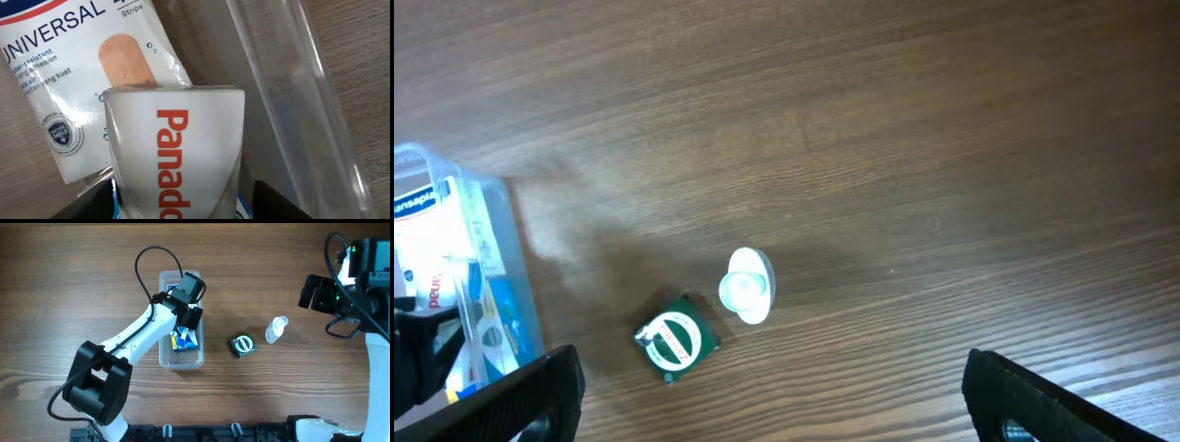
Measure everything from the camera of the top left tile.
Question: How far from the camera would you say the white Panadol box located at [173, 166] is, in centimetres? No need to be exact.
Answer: 8 centimetres

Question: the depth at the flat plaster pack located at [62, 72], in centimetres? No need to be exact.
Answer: 10 centimetres

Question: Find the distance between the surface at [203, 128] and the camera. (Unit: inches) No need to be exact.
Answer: 3 inches

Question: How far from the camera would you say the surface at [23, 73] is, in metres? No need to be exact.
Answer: 0.10 metres

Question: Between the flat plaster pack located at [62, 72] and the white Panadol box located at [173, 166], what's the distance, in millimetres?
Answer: 66 millimetres

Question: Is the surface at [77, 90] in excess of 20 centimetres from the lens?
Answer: no

